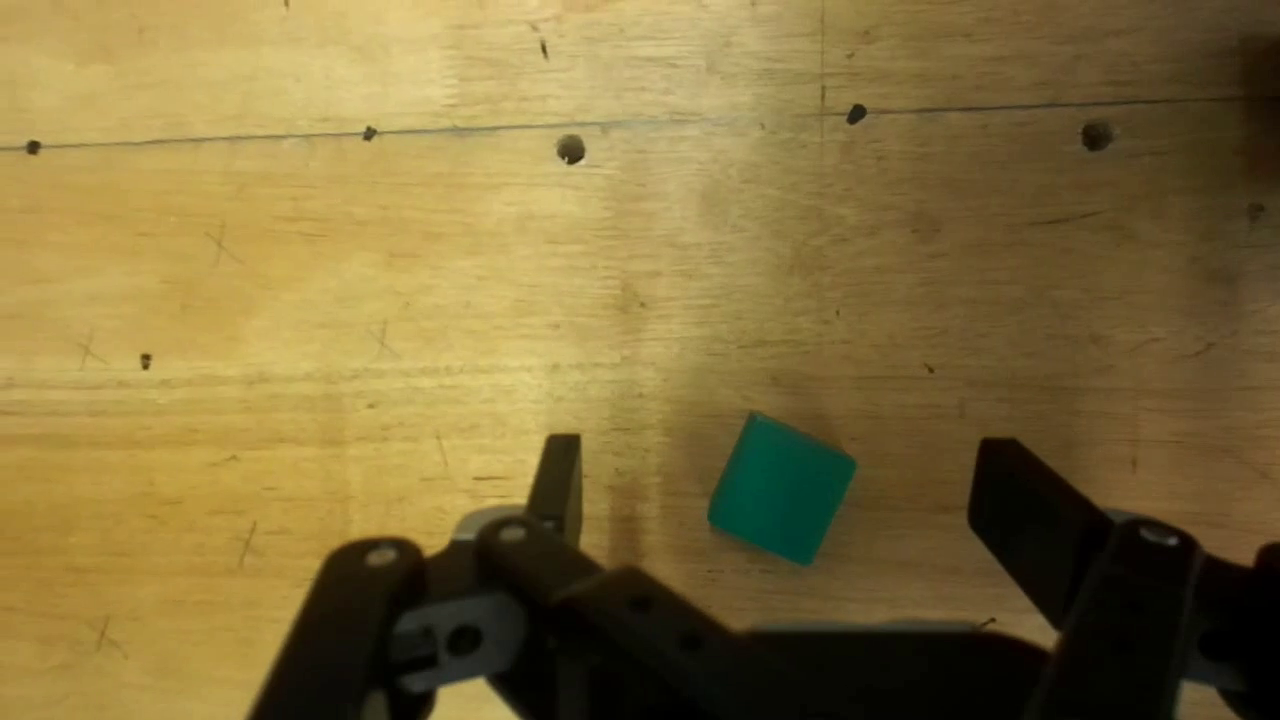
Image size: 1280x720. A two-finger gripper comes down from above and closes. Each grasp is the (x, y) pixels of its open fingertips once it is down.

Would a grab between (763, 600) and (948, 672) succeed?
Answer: No

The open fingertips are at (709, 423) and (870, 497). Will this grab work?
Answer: Yes

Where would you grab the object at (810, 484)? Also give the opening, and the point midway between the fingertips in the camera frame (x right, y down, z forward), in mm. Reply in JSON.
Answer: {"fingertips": [[697, 444], [861, 518]], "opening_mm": 54, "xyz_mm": [42, 36, 227]}

